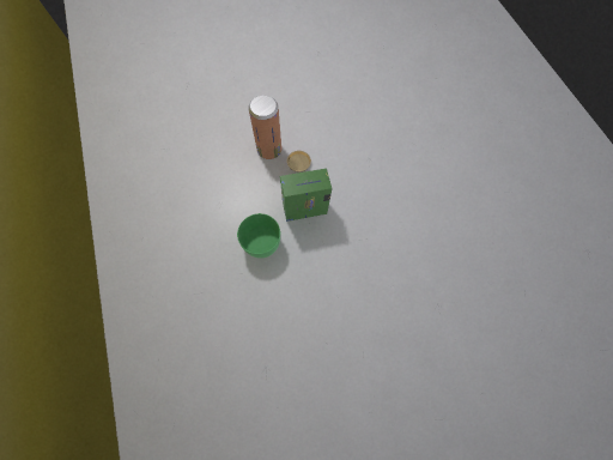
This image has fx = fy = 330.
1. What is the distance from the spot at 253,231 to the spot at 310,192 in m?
0.149
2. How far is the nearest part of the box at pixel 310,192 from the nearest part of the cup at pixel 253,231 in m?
0.025
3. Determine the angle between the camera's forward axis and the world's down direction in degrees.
21
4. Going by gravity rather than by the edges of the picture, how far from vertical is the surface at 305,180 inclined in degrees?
90
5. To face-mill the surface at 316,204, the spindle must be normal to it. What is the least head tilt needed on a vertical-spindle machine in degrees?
90
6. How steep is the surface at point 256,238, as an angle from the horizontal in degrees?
0
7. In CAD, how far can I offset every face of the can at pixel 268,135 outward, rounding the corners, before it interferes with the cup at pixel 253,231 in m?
0.145
